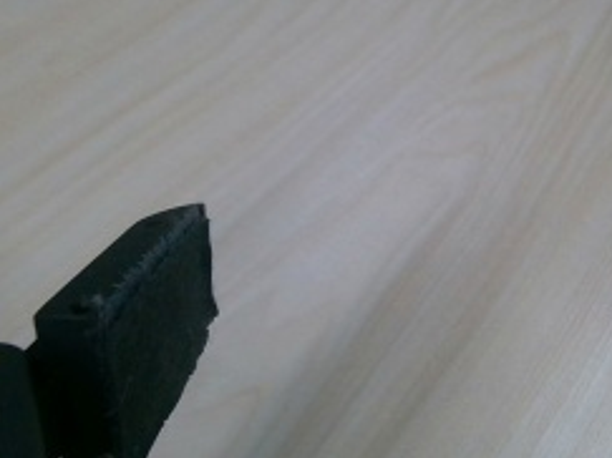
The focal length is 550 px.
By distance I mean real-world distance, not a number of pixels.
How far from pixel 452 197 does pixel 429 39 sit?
0.317 feet

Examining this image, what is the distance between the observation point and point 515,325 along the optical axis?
20.8 centimetres

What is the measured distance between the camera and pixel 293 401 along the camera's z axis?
19.9 centimetres

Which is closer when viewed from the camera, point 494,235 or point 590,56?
point 494,235

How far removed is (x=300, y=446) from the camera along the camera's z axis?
0.631 ft

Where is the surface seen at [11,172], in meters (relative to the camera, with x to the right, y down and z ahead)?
(-0.124, -0.024, 0.246)

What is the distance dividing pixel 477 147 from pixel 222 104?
0.121 metres

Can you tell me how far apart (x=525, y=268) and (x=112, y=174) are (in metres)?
0.179

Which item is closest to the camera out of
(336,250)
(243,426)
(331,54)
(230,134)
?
(243,426)

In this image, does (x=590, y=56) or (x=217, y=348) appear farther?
(x=590, y=56)

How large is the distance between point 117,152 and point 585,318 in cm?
20.9

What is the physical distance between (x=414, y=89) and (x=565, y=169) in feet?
0.267

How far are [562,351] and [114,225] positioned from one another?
185 mm

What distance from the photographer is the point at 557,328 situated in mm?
206

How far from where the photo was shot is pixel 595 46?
0.273m

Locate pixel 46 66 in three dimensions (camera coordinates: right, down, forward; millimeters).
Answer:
(-123, -78, 273)

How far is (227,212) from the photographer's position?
0.234 metres

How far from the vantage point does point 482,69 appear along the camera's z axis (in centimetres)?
26.7

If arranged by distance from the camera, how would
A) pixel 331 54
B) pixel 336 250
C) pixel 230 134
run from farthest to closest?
pixel 331 54 → pixel 230 134 → pixel 336 250

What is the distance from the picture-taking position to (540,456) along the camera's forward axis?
0.187 metres

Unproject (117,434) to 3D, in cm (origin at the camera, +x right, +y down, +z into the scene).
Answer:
(-2.3, 2.5, 7.0)

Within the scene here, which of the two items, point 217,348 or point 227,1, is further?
point 227,1

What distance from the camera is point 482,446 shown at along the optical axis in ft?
0.621
